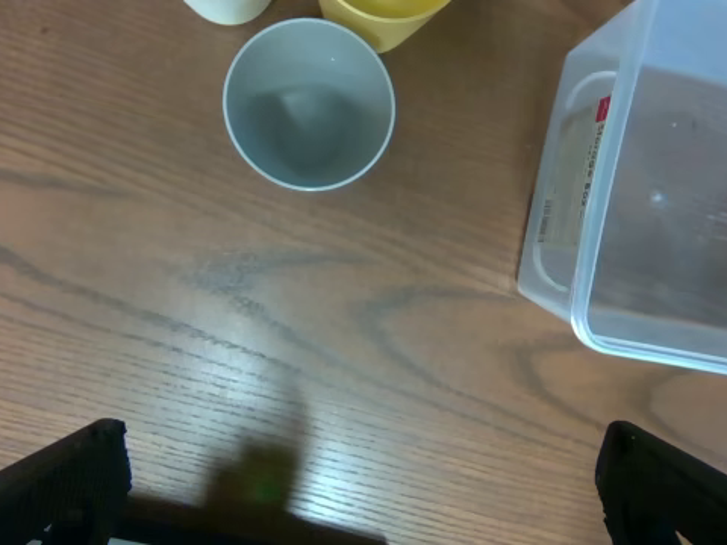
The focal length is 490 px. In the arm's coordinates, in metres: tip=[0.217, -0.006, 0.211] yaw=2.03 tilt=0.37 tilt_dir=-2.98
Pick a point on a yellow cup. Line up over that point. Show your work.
Yellow cup: at (380, 31)
Spot straight below the gripper: (315, 288)
Gap right in the image ≈ 0.028 m
Gap up in the image ≈ 0.132 m
Image right, in the arm's axes = (cos(yaw), sin(yaw)) = (cos(2.03), sin(2.03)) = (-0.443, 0.896)
Image up, in the arm's axes = (-sin(yaw), cos(yaw)) = (-0.896, -0.443)
Move = gap right × image right + gap up × image up = 0.028 × (-0.443, 0.896) + 0.132 × (-0.896, -0.443) = (-0.131, -0.033) m
Goal = tip + move = (0.217, -0.006) + (-0.131, -0.033) = (0.086, -0.039) m
Length of the move = √((-0.131)² + (-0.033)²) = 0.135 m
Lined up before the move (within 0.02 m)? 0.135 ≥ 0.02, so no
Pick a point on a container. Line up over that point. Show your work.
Container: at (680, 252)
Spot straight below the gripper: (315, 288)
Gap right in the image ≈ 0.251 m
Gap up in the image ≈ 0.024 m
Image right, in the arm's axes = (cos(yaw), sin(yaw)) = (cos(2.03), sin(2.03)) = (-0.443, 0.896)
Image up, in the arm's axes = (-sin(yaw), cos(yaw)) = (-0.896, -0.443)
Move = gap right × image right + gap up × image up = 0.251 × (-0.443, 0.896) + 0.024 × (-0.896, -0.443) = (-0.133, 0.214) m
Goal = tip + move = (0.217, -0.006) + (-0.133, 0.214) = (0.084, 0.208) m
Length of the move = √((-0.133)² + 0.214²) = 0.252 m
Lined up before the move (within 0.02 m)? 0.252 ≥ 0.02, so no
